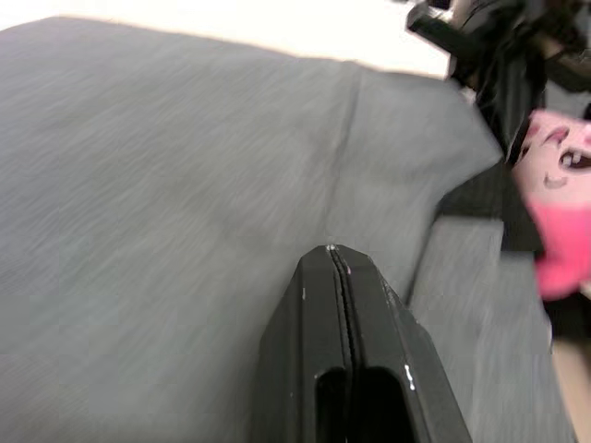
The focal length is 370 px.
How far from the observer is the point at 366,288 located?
0.232ft

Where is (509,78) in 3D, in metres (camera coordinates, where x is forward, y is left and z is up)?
(0.162, -0.097, 0.064)

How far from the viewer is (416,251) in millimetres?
109

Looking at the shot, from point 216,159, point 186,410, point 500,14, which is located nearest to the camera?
point 186,410

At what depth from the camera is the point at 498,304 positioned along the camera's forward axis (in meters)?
0.100

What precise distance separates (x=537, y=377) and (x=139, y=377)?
0.091 m

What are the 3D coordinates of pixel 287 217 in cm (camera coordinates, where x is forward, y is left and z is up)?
(10.4, 0.2, 0.1)

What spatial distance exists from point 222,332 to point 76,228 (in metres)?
0.047

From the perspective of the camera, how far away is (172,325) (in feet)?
0.259

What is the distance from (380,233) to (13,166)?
0.355ft

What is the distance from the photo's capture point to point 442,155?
0.439ft

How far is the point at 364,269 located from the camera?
76mm

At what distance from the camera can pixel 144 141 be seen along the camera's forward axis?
11.4cm

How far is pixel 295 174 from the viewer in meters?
0.114

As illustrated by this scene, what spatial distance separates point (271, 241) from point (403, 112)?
0.289 ft

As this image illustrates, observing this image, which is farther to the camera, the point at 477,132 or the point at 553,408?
the point at 477,132

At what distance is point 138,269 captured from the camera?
8.6 centimetres

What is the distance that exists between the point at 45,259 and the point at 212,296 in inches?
1.61

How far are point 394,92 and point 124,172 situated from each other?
116 mm

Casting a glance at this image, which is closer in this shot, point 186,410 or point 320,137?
point 186,410

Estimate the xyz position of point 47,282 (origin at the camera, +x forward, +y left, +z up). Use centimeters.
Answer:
(8.1, 5.7, -1.4)

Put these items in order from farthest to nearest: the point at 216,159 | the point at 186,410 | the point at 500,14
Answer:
the point at 500,14 > the point at 216,159 > the point at 186,410
